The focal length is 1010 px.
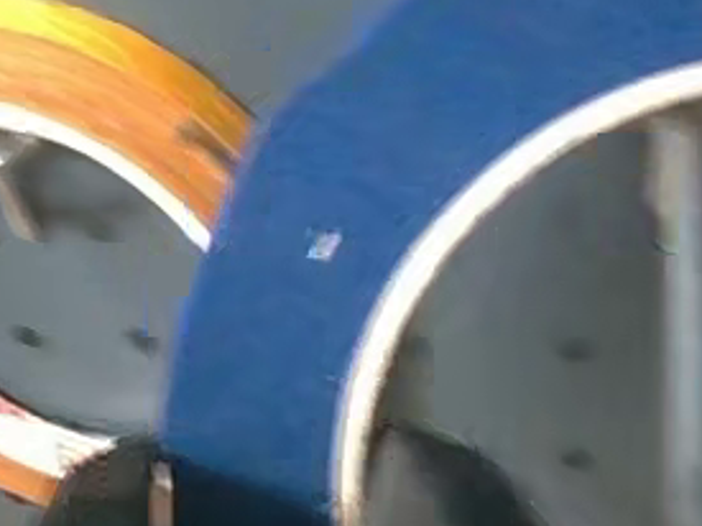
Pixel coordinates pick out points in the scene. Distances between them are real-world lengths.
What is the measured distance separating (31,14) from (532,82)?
0.075m

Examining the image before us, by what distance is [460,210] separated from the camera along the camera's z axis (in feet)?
0.322

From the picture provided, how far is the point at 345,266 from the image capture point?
98 mm

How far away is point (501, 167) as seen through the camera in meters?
0.097

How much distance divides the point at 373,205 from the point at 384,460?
0.083ft

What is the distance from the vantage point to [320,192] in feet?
0.318

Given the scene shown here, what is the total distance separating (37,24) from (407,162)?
6.7 centimetres

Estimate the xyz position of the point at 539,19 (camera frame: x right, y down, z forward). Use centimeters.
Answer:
(1.6, -2.1, 9.4)

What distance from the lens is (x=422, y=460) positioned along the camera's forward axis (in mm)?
97

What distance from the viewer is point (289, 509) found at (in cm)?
10.1

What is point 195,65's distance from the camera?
139mm

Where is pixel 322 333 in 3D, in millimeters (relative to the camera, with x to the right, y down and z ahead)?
(-3, 7, 99)

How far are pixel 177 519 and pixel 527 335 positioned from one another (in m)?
0.074

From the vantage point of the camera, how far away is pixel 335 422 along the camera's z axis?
0.100 metres

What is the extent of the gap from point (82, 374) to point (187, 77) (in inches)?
2.66

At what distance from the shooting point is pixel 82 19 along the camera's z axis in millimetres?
137

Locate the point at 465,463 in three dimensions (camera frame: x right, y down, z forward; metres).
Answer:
(0.011, 0.019, 0.097)

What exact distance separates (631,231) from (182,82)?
6.4 centimetres
